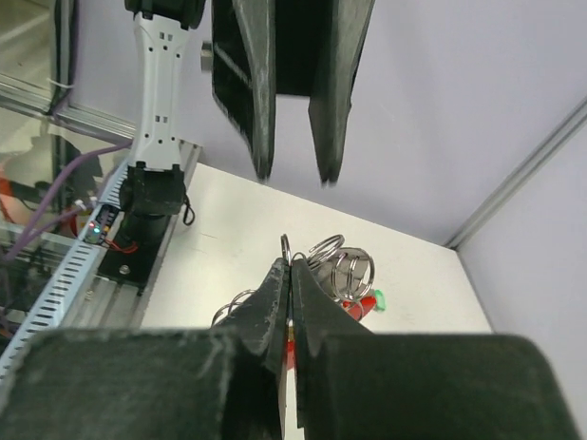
foreground pick, pixel (x=391, y=14) vs pixel (x=487, y=102): Pixel (x=391, y=14)
pixel (x=508, y=46) observed depth: 70 centimetres
pixel (x=133, y=88) depth value: 75 centimetres
pixel (x=266, y=149)/pixel (x=55, y=95) closer to camera: Pixel (x=266, y=149)
camera depth of pixel (x=247, y=167): 87 centimetres
range pixel (x=266, y=149) to pixel (x=247, y=167): 75 centimetres
